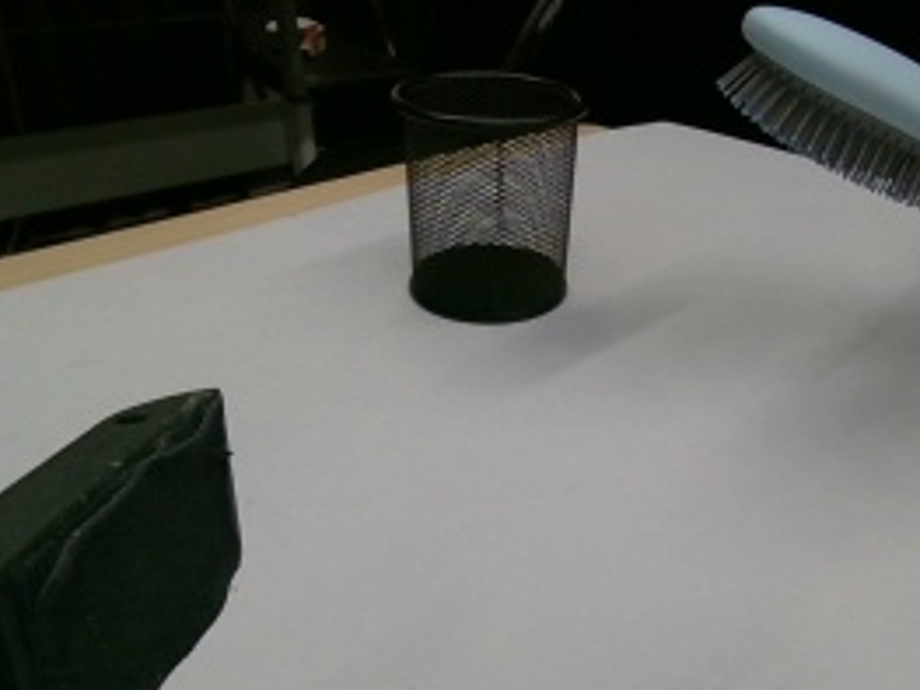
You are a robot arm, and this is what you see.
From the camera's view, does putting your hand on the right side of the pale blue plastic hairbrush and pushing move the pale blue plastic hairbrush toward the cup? yes
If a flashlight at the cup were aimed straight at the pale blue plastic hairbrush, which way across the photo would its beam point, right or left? right
